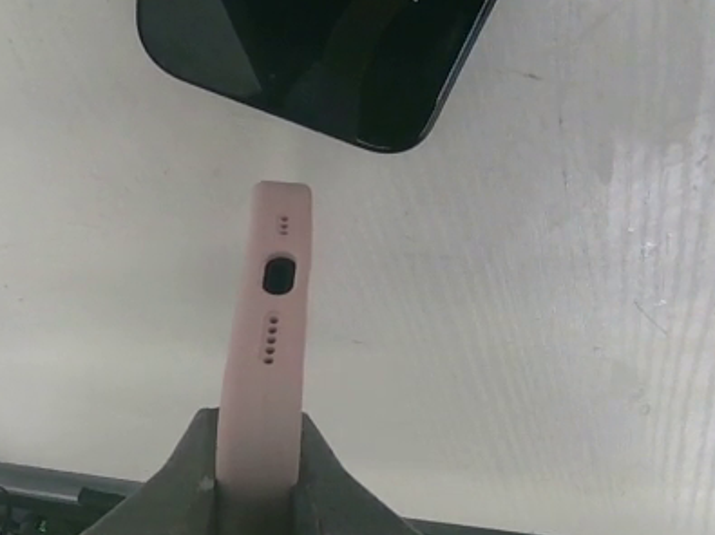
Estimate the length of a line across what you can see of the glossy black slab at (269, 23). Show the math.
True size ≈ 7.6 cm
Opposite edges: (136, 23), (484, 23)
Size in the image = 484 − 136 = 348 px
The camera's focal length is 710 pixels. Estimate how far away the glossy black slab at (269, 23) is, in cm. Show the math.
Distance from the camera = focal length × true size ÷ size in the image = 710 × 7.6 ÷ 348 = 15.5 cm
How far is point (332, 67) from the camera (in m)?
0.153
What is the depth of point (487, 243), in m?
0.186
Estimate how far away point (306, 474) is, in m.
0.104
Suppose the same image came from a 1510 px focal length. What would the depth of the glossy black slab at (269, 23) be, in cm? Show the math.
Distance from the camera = focal length × true size ÷ size in the image = 1510 × 7.6 ÷ 348 = 33.0 cm
